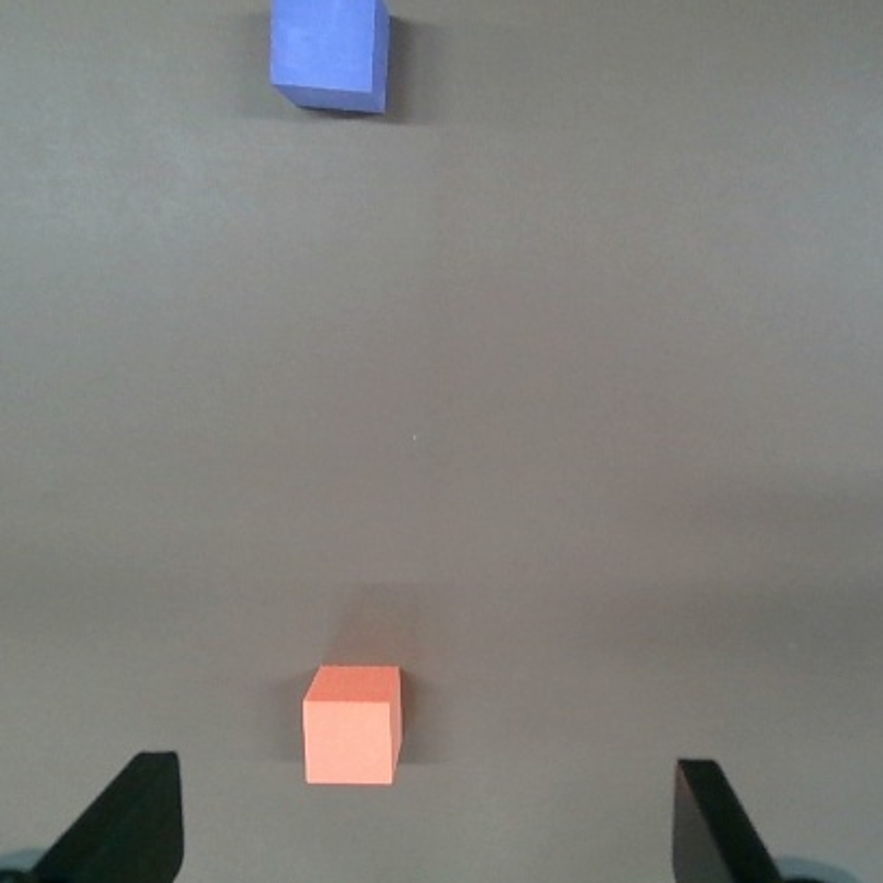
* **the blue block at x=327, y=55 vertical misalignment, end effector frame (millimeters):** up by 262
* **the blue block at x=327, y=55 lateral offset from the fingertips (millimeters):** left by 81
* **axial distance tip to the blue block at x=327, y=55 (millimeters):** 355
